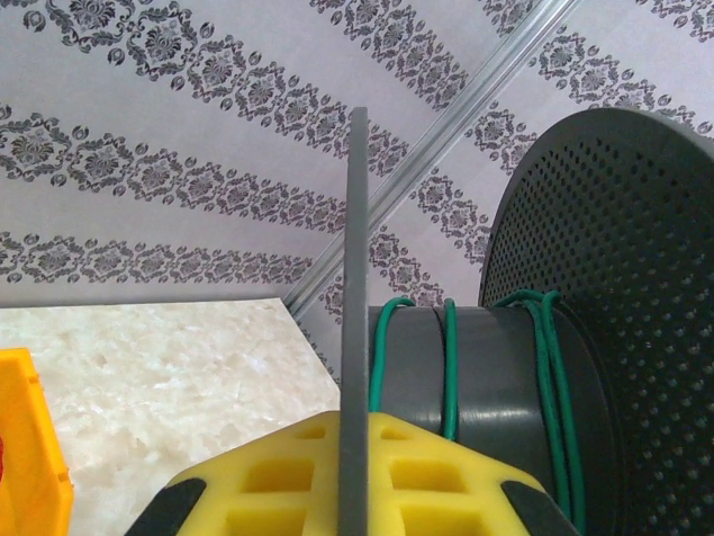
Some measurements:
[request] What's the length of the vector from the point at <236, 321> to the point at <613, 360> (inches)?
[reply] 26.1 inches
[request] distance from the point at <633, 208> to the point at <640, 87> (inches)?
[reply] 24.6 inches
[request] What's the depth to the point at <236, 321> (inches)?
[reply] 28.3 inches
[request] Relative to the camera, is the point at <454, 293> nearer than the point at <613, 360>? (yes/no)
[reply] no
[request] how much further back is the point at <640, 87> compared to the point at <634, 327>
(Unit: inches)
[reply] 19.3 inches
